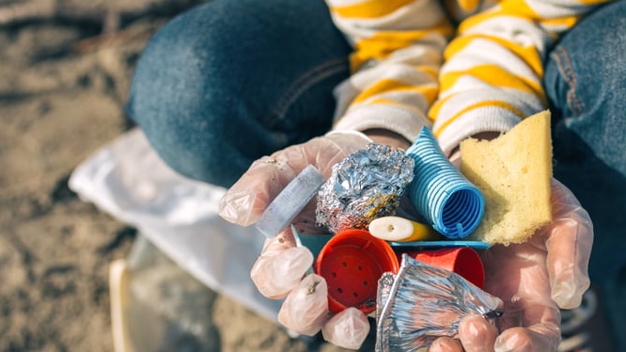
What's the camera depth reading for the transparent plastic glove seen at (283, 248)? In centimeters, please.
50.6 cm.
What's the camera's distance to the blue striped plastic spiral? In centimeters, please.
The blue striped plastic spiral sits about 50.6 cm away.
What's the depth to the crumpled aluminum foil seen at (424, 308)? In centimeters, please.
Looks like 49.6 cm.
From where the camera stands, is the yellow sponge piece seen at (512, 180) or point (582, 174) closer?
The yellow sponge piece seen at (512, 180), by the look of it.
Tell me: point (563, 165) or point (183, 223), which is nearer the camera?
Point (563, 165) is closest.
